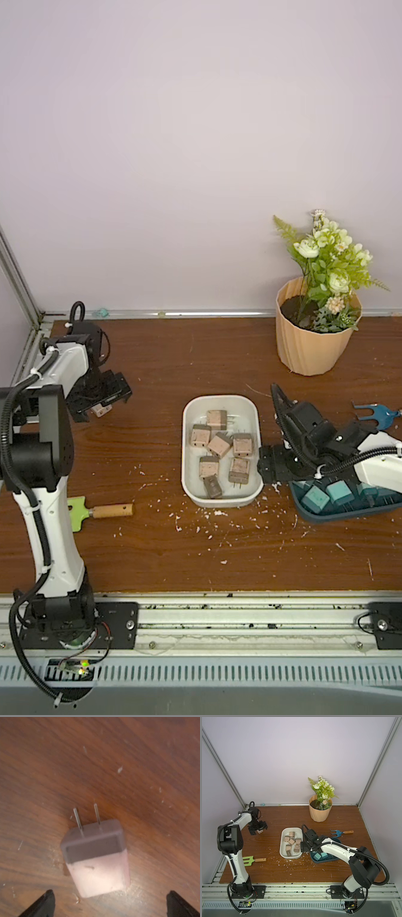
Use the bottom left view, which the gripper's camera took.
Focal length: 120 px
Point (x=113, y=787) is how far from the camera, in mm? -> The depth is 91 millimeters.
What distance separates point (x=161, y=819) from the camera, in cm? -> The depth is 10 centimeters.
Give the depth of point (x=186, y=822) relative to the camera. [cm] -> I'd estimate 10 centimeters.
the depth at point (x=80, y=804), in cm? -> 9 centimeters.
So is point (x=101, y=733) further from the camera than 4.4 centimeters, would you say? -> yes
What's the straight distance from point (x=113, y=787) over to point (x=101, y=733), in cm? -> Best guess: 3 centimeters.
